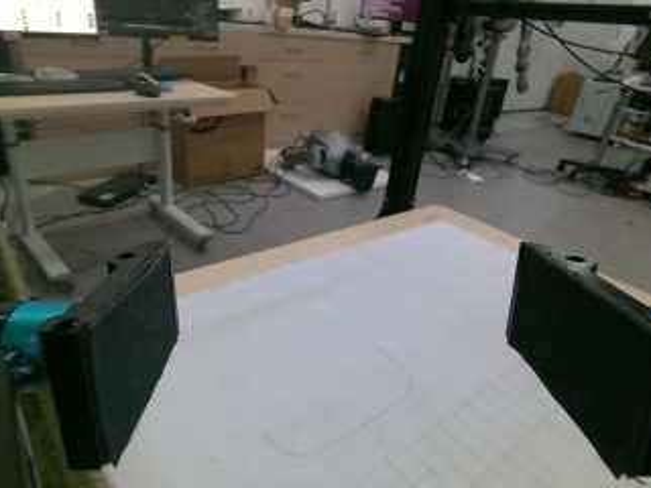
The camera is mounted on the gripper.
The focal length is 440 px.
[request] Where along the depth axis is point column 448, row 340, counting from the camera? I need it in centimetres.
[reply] 45.9 centimetres
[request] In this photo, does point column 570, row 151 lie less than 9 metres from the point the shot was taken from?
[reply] yes
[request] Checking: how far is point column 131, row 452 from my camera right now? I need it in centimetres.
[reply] 30.1 centimetres
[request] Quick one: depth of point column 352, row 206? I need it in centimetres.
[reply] 249.9 centimetres
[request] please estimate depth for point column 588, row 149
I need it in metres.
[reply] 4.295 metres
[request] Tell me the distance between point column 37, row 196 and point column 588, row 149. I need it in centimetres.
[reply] 453.7 centimetres
